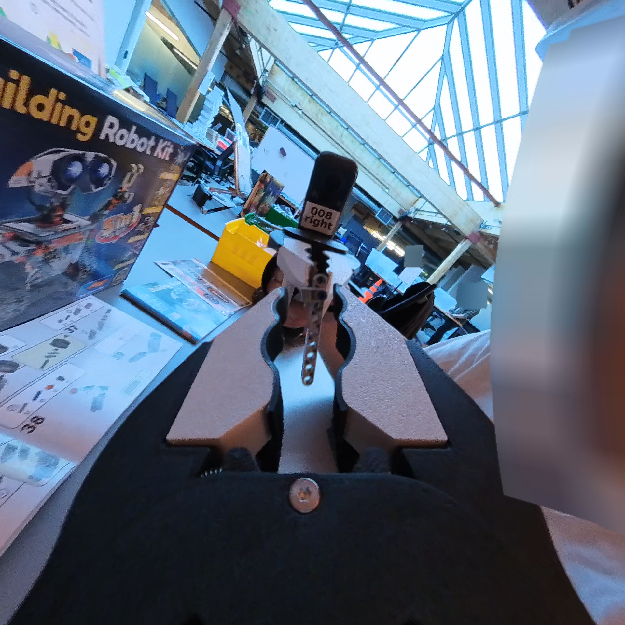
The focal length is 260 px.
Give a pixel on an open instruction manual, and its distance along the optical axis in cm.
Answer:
(67,365), 24.3 cm

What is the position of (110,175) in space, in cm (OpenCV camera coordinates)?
(-17.3, -11.7, 22.4)

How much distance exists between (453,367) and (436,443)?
375 millimetres

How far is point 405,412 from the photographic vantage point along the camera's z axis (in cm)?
7.0

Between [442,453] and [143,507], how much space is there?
64 millimetres

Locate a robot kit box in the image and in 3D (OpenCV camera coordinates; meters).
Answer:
[67,209], at (-0.193, -0.081, 0.206)

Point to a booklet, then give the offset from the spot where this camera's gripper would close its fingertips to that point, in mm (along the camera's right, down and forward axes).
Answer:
(182,297), offset (-221, -11, 295)

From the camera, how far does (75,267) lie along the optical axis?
0.856 feet

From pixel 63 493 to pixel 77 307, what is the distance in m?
0.204

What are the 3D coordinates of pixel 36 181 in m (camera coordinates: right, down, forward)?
(-0.179, -0.085, 0.170)

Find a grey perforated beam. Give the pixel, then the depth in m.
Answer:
(311,338), 0.163 m

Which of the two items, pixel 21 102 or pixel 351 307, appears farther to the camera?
pixel 21 102

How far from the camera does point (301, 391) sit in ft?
1.473

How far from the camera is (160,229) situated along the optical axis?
622 mm

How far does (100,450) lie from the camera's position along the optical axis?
211 millimetres

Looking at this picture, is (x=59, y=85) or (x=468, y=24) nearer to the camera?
(x=59, y=85)

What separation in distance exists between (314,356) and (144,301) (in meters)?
0.323

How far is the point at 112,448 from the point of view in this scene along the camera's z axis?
0.062m

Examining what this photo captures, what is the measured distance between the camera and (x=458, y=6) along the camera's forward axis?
4455 mm

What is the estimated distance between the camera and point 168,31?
4.858 metres

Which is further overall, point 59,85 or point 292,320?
point 292,320

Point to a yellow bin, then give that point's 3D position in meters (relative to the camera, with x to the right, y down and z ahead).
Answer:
(240, 250), at (-0.176, -0.151, 0.640)
